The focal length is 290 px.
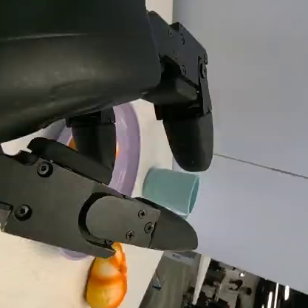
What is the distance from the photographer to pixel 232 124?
0.60 meters

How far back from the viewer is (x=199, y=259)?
165.2 centimetres

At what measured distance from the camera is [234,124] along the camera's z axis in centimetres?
60.3

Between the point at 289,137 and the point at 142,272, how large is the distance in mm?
467

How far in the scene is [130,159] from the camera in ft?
1.45

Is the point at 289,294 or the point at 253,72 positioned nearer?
the point at 253,72

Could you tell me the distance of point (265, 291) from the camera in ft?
13.34

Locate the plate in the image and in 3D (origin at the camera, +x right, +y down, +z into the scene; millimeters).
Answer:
(129, 148), at (-36, -8, 435)

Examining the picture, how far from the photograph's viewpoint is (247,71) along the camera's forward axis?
20.90 inches

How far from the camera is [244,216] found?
0.72 meters

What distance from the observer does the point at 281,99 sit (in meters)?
0.53

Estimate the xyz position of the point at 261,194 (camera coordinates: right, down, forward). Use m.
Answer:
(0.248, 0.095, 0.663)

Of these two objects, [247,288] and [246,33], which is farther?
[247,288]

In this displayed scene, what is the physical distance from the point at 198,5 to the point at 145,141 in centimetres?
26.1

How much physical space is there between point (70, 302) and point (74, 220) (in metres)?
0.37

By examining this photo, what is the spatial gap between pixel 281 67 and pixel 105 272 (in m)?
0.44

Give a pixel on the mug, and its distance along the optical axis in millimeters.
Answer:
(172, 191), 551 millimeters

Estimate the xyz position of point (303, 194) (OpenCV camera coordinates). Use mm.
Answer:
(321, 86, 606)

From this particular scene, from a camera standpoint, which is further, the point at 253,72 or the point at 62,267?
the point at 253,72
